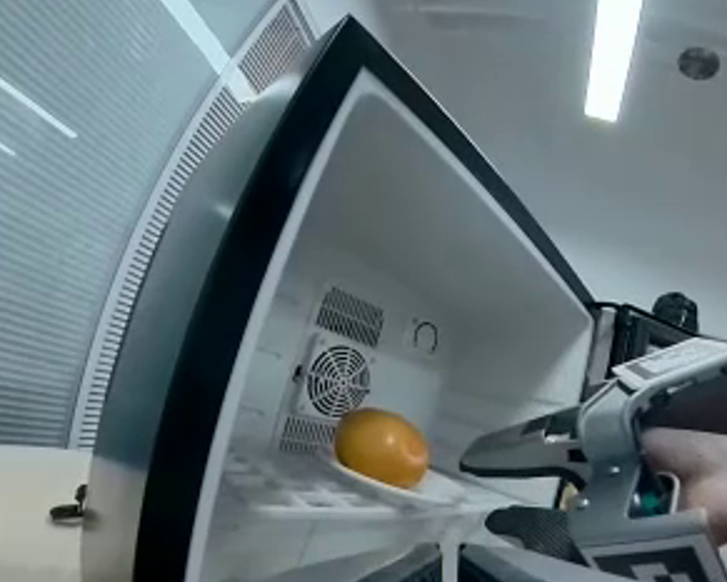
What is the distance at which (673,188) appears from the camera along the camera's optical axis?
7.767ft

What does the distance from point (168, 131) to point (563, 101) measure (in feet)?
8.425

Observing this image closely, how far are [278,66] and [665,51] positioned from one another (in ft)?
7.218

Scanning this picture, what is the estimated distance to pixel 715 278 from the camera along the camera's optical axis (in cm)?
204.5

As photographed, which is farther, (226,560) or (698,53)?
(698,53)

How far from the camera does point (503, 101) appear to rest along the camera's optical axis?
8.909 feet

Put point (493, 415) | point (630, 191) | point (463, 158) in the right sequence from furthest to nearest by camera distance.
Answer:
1. point (630, 191)
2. point (493, 415)
3. point (463, 158)

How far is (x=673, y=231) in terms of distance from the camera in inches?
89.77

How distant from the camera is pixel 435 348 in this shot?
20.30 inches

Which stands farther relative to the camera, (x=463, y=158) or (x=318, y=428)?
(x=318, y=428)

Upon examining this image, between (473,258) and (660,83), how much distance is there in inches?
109.31

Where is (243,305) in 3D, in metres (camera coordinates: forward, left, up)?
(0.156, 0.049, -0.005)

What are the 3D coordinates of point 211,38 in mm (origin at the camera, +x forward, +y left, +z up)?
(1212, 545, 867)

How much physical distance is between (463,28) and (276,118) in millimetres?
2777

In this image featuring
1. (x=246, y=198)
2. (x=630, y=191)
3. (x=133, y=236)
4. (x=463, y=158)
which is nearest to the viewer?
(x=246, y=198)

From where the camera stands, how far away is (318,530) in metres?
0.372

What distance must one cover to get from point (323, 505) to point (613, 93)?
2.297 m

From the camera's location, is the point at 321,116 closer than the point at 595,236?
Yes

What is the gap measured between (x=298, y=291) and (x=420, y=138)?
8.76 inches

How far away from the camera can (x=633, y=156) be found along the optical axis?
2531 mm

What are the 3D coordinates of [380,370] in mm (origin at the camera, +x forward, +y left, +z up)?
(458, -20, -98)

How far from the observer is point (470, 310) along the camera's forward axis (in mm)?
471

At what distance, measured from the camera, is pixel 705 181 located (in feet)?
7.401
